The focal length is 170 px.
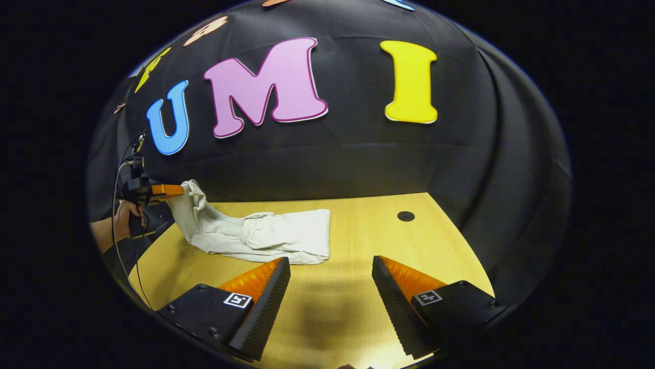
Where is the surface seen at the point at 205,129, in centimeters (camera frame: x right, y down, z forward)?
(-41.8, -22.9, 40.8)

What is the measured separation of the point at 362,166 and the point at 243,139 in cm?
37.8

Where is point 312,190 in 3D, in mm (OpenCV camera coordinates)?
(-54, 9, 563)

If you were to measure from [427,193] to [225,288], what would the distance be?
618 millimetres

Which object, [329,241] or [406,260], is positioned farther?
[329,241]

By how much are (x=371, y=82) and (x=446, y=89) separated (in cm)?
22.7

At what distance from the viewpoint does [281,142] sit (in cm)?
44.4

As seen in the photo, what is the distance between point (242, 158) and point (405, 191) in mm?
570

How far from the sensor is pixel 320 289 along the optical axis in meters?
0.26

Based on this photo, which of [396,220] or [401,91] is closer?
[401,91]

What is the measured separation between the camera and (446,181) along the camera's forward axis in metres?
0.45

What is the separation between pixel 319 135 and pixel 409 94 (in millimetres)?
283

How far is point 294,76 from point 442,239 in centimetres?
60.6

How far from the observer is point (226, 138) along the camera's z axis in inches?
16.97

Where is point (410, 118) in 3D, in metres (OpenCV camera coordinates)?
(0.221, -0.214, 0.365)

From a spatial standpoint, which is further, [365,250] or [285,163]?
[285,163]

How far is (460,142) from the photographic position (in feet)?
1.21

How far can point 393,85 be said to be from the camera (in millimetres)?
320

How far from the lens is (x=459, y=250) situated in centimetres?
26.3

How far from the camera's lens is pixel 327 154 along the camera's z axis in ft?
1.52

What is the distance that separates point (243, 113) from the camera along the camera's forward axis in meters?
0.39
